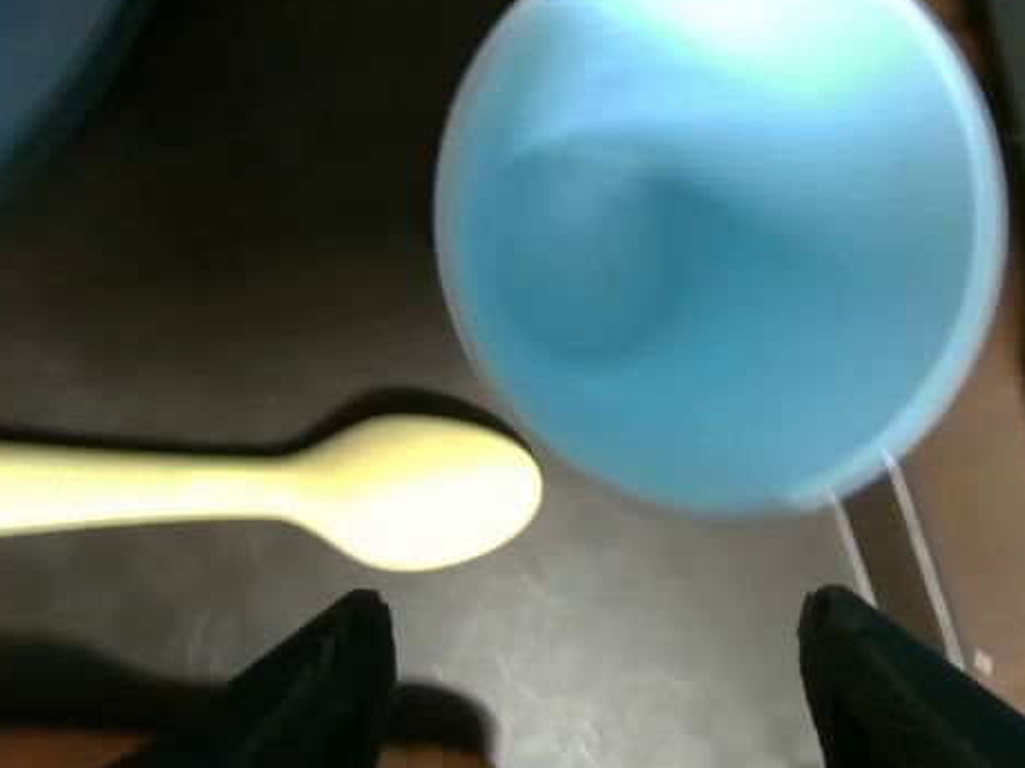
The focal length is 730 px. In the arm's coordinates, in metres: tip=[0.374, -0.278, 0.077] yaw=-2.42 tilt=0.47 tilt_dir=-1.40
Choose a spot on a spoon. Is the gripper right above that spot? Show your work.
Spoon: pixel (414, 490)
Where the gripper would land: (501, 497)
Error right in the picture: about -0.019 m
Error up in the picture: about 0.002 m
Picture right, in the arm's axes = (cos(yaw), sin(yaw)) = (cos(-2.42), sin(-2.42)) = (-0.751, -0.661)
Picture up, in the arm's axes = (-sin(yaw), cos(yaw)) = (0.661, -0.751)
Move = error right * picture right + error up * picture up = -0.019 * (-0.751, -0.661) + 0.002 * (0.661, -0.751) = (0.016, 0.011) m
Goal = tip + move = (0.374, -0.278) + (0.016, 0.011) = (0.390, -0.267) m
Distance to move = sqrt(0.016^2 + 0.011^2) = 0.019 m
Lined up (within 0.02 m)? 0.019 < 0.02, so yes
